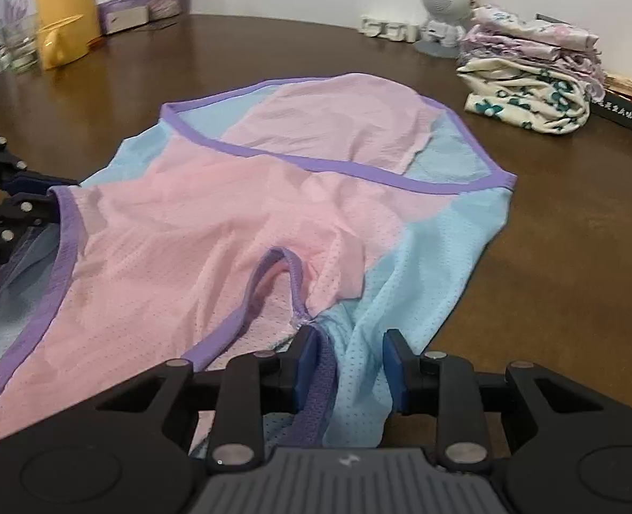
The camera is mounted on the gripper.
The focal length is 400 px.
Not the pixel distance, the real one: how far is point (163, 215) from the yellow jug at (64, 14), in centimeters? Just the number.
70.5
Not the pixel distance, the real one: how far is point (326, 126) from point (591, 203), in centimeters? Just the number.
22.5
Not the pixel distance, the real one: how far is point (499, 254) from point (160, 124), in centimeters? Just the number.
30.0
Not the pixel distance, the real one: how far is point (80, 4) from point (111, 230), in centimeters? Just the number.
71.1
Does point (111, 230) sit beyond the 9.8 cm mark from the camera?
Yes.
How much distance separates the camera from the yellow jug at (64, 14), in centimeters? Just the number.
57.3
